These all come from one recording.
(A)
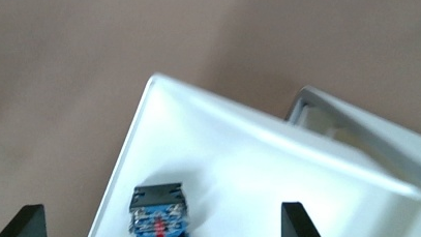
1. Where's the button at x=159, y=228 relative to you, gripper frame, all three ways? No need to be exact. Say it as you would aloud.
zero inches to the left; two inches down; three inches forward
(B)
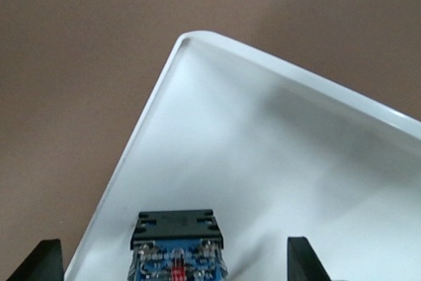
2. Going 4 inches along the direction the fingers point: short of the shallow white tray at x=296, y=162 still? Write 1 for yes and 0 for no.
0
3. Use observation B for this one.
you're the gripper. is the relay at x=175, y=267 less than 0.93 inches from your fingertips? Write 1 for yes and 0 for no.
1
